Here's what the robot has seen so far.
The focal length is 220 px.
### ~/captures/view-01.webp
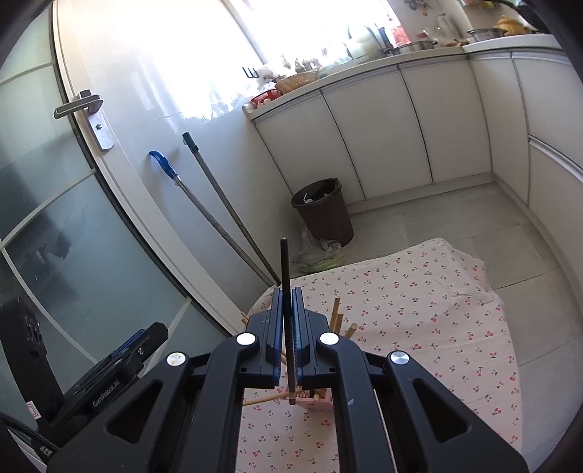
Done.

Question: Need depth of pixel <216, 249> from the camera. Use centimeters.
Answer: 72.0cm.

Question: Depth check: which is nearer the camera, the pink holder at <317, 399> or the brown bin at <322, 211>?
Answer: The pink holder.

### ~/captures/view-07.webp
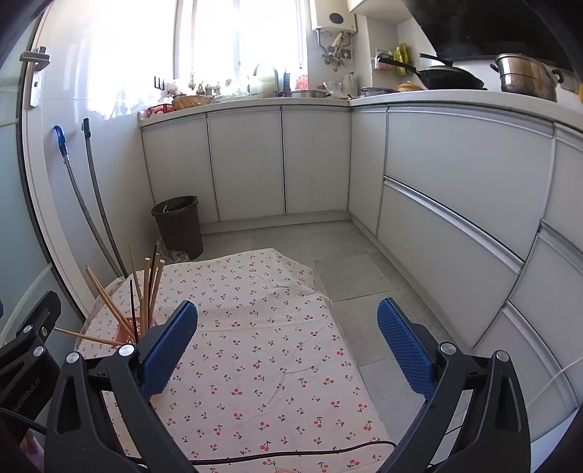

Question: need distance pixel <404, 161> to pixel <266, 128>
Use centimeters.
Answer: 72.5cm.

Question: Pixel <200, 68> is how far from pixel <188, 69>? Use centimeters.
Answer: 10.1cm.

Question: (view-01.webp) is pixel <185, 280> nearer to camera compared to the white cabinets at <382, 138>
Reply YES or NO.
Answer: YES.

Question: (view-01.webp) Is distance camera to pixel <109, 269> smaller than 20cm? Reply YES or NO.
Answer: NO.

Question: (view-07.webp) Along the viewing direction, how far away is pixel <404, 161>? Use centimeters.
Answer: 74.1cm.

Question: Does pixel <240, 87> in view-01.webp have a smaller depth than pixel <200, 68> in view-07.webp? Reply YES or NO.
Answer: YES.

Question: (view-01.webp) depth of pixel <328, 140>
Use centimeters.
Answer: 103.3cm.

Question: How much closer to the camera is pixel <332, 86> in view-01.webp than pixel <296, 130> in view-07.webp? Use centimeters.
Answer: 26.6cm.

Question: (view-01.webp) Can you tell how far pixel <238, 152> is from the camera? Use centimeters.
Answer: 93.7cm.

